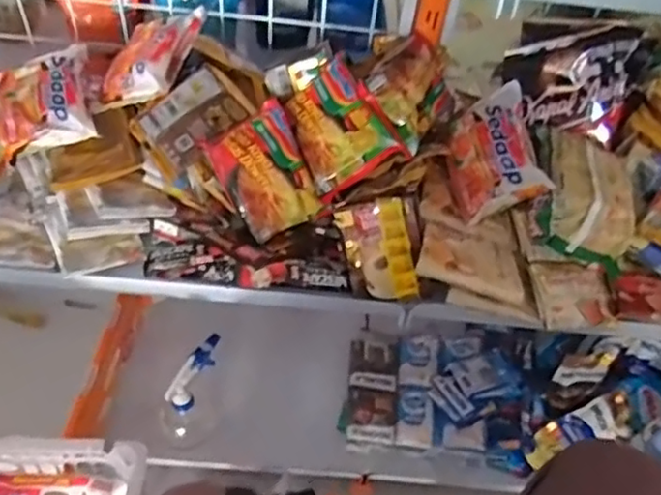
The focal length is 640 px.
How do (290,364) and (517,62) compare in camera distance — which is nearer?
(517,62)

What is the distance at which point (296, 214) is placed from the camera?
0.696 metres

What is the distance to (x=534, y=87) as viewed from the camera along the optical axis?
2.416ft

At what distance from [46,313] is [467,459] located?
0.728 m

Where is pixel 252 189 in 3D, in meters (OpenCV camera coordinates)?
(-0.084, -0.062, 0.684)

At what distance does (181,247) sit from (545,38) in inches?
19.41

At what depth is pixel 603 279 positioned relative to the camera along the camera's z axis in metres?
0.705

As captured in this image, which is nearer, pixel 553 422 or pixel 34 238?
pixel 34 238

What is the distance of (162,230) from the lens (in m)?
0.728

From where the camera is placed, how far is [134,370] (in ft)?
3.733

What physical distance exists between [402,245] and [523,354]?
491mm

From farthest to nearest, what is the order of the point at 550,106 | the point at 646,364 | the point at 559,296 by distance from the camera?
the point at 646,364 > the point at 550,106 > the point at 559,296

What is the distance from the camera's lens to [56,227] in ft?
2.280

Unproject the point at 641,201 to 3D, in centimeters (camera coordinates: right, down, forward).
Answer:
(37.4, -5.5, 76.8)

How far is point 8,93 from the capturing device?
72.1 cm

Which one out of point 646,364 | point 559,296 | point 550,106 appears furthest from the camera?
point 646,364

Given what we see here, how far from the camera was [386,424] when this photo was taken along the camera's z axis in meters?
0.991

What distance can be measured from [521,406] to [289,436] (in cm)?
37.2

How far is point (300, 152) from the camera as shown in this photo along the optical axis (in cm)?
71.3

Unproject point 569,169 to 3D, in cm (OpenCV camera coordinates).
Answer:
(26.1, -8.5, 69.6)

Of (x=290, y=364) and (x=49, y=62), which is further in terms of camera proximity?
(x=290, y=364)

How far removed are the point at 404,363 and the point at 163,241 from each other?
0.510m

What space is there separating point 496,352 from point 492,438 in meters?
0.143
